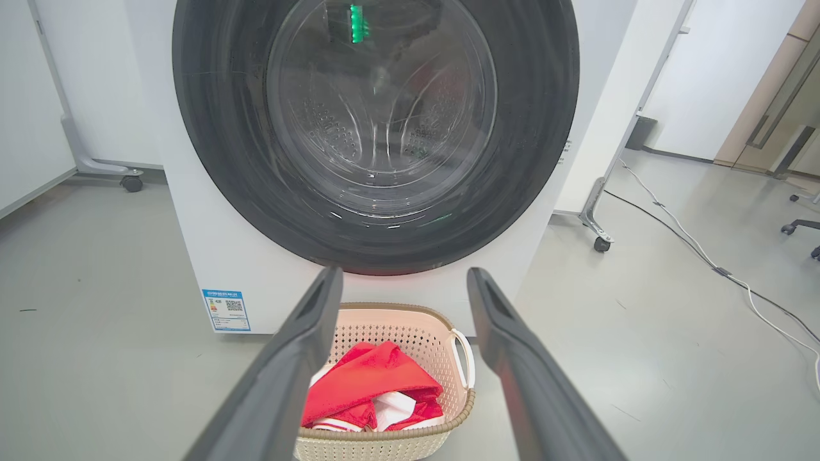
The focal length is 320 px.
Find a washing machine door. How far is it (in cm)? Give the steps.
Position in the image: (210, 129)
Opposite edges: (189, 137), (566, 137)
Size in the image = 566 - 189 = 377 px
Physical size: about 46.7 cm
Distance = focal length * physical size / size in the image = 320 * 46.7 / 377 = 39.6 cm
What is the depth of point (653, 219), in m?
1.384
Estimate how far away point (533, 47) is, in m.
0.347
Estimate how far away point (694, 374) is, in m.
0.668
